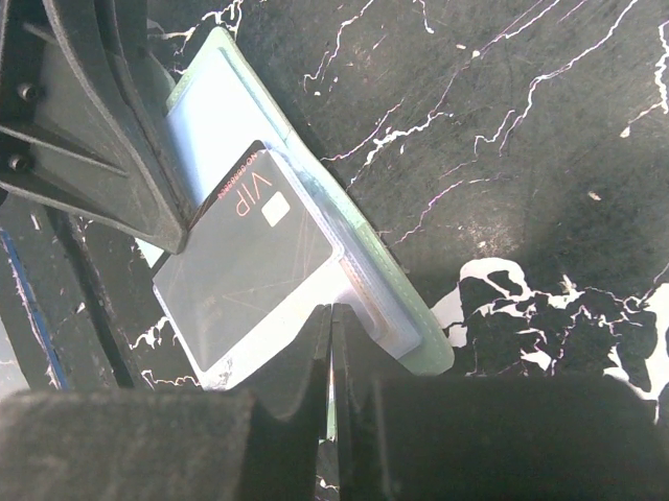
Can you estimate how far the spot at (365,119) is from the spot at (225,172) in cm? Return JSON.
Answer: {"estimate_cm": 6.1}
How far do you reckon the spot at (136,99) is from the spot at (99,400) in cm? Return JSON.
Answer: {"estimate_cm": 17.6}
Of the spot at (225,172) and the spot at (99,400), which one is farther from the camera? Return JSON.
Answer: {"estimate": "spot at (225,172)"}
Distance of the spot at (365,119) from the lens in cm? Return JSON.
Answer: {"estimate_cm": 16.0}
Is the spot at (15,233) at less than 60 cm from the camera? Return JSON.
Answer: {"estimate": true}
